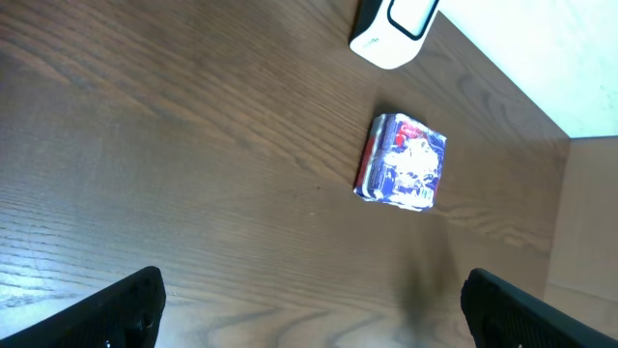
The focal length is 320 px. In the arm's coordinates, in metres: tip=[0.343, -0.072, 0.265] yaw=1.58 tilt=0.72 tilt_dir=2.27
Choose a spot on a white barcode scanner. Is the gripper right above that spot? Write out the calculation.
White barcode scanner: pixel (393, 20)
Spot straight below the gripper: (160, 201)
Offset right in the image ≈ 0.260 m
Offset up in the image ≈ 0.225 m
Image right, in the arm's axes = (cos(yaw), sin(yaw)) = (cos(1.58), sin(1.58)) = (-0.009, 1.000)
Image up, in the arm's axes = (-sin(yaw), cos(yaw)) = (-1.000, -0.009)
Move = offset right × image right + offset up × image up = 0.260 × (-0.009, 1.000) + 0.225 × (-1.000, -0.009) = (-0.227, 0.258) m
Target = tip + move = (0.343, -0.072) + (-0.227, 0.258) = (0.116, 0.186) m
Distance to move = √((-0.227)² + 0.258²) = 0.344 m
Lined up (within 0.02 m)? 0.344 ≥ 0.02, so no
